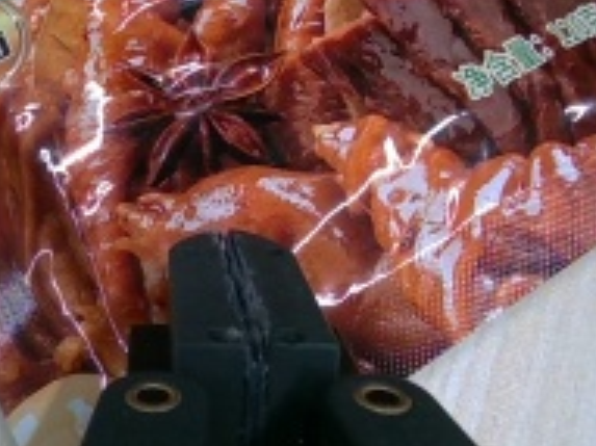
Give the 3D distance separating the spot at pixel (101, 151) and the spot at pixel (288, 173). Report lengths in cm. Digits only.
3.2
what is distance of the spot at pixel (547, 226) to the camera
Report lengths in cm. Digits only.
12.8
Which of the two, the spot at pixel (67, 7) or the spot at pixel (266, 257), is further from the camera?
spot at pixel (67, 7)
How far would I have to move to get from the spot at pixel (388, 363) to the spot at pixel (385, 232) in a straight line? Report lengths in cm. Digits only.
2.2
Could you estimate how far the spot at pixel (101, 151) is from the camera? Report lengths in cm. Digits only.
11.2
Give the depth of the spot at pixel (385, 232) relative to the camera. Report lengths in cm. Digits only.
11.9
